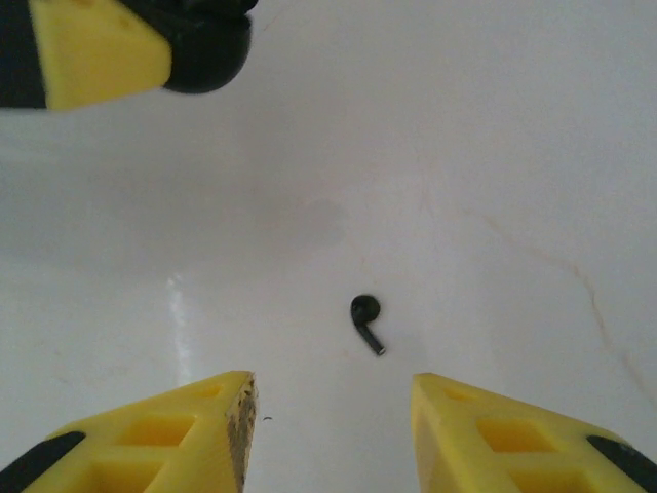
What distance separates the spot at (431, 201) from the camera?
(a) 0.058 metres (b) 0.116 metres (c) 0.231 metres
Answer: c
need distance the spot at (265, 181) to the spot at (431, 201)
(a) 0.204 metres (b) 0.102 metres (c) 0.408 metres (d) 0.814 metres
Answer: b
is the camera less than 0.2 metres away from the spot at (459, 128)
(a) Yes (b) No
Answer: b
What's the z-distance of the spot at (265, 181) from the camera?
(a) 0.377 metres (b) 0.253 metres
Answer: b
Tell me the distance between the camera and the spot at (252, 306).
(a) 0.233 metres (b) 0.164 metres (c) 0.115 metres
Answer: a
